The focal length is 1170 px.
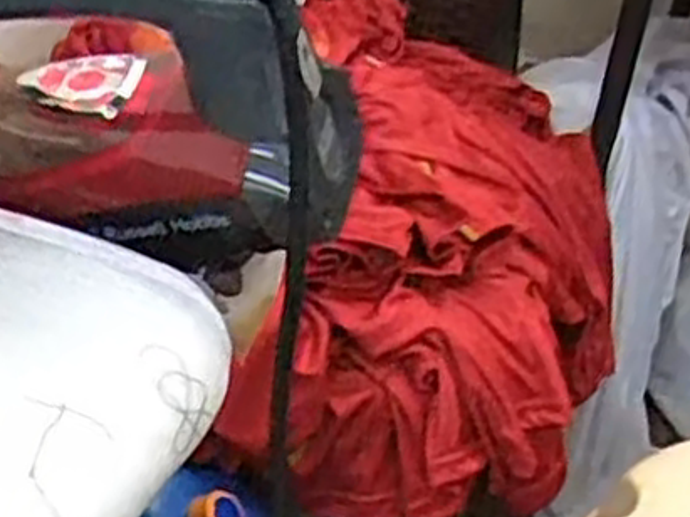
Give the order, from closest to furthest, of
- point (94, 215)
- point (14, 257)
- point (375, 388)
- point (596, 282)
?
1. point (14, 257)
2. point (94, 215)
3. point (375, 388)
4. point (596, 282)

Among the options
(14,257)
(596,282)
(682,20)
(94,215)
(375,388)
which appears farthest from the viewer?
(682,20)

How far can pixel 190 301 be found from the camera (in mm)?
494

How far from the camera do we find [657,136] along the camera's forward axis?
3.809 ft

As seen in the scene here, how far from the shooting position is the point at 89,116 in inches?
21.39

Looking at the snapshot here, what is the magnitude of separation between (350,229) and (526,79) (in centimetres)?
37.0

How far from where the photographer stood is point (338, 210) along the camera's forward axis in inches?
21.56

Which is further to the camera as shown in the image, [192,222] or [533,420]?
[533,420]

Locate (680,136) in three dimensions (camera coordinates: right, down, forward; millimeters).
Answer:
(332, -119, 1207)

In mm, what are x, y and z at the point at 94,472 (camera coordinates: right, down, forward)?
(-90, 77, 412)

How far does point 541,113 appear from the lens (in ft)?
3.692

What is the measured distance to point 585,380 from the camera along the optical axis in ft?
3.407

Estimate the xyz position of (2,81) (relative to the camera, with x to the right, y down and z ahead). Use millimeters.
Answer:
(-166, -86, 563)

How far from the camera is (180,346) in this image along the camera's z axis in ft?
1.536

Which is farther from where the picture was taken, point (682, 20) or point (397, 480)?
point (682, 20)

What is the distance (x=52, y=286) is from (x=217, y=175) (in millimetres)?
97

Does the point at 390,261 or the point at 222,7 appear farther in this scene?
the point at 390,261

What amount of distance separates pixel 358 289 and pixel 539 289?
199mm

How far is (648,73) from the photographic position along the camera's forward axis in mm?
1281

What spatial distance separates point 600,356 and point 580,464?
298 millimetres

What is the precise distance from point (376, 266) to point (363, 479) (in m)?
0.162

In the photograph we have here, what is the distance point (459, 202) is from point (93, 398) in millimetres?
525

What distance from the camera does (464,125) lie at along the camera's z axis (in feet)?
3.366
